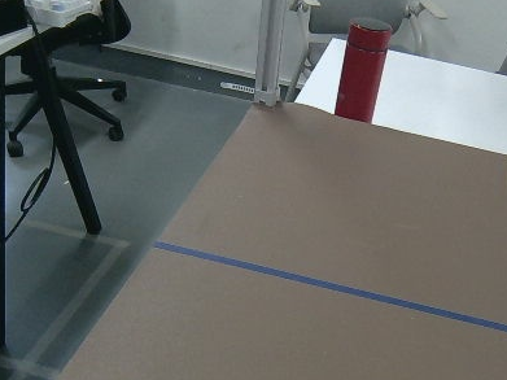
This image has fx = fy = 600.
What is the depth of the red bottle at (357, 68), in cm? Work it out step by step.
Actual span: about 6.2 cm
Edge pixels: (342, 65), (381, 73)
Span in the image = sqrt((381 - 342)^2 + (73 - 65)^2) = 40 px
Depth = focal length * actual span / span in the image = 600 * 6.2 / 40 = 93.0 cm
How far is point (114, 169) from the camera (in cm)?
221.8
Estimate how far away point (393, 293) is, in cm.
61.8
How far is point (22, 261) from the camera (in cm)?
178.4
